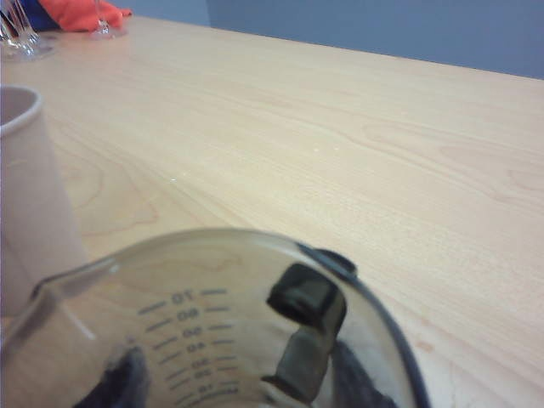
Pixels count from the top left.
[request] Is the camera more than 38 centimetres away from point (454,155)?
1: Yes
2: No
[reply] 2: No
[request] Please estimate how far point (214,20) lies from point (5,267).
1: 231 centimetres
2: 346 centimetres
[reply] 1: 231 centimetres
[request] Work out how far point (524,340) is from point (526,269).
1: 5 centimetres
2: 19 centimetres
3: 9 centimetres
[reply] 1: 5 centimetres
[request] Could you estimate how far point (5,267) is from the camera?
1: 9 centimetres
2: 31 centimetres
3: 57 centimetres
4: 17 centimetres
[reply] 4: 17 centimetres
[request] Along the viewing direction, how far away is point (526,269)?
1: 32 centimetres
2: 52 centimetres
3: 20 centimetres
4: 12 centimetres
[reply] 3: 20 centimetres
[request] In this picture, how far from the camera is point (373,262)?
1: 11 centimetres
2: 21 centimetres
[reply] 2: 21 centimetres
